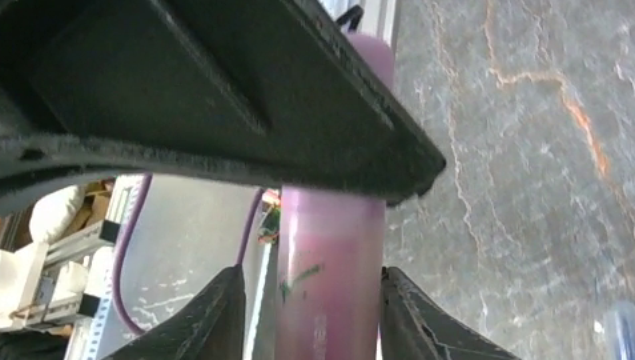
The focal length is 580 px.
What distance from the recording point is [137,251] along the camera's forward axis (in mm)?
742

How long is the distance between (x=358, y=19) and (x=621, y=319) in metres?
0.362

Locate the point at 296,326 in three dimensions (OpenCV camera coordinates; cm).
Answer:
(-0.5, 3.2, 12.6)

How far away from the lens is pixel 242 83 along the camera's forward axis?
11.7 cm

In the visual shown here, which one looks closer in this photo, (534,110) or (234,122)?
(234,122)

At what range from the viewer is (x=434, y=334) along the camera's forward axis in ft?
0.311

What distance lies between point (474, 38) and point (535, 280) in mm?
190

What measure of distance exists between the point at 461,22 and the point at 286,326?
0.361 m

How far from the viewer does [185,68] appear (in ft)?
0.383

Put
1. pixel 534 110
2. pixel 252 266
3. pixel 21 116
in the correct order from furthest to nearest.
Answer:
pixel 252 266, pixel 534 110, pixel 21 116

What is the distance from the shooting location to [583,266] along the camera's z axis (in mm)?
290

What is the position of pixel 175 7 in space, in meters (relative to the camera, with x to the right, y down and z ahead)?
(-0.028, -0.034, 0.116)

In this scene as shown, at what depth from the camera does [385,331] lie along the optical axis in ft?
0.393

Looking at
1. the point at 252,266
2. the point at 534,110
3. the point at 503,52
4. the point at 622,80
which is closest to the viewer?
the point at 622,80

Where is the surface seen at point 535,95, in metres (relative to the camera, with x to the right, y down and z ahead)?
(0.134, -0.051, 0.355)

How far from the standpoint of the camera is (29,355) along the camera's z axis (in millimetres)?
918

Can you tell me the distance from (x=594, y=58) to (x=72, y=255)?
2.622 feet

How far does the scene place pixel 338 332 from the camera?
12.5cm

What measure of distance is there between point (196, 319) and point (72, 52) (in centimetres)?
5.9

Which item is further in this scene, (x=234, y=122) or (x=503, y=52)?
(x=503, y=52)

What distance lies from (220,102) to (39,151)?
0.036 m

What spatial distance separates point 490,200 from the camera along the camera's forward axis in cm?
35.0

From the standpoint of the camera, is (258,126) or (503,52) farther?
(503,52)
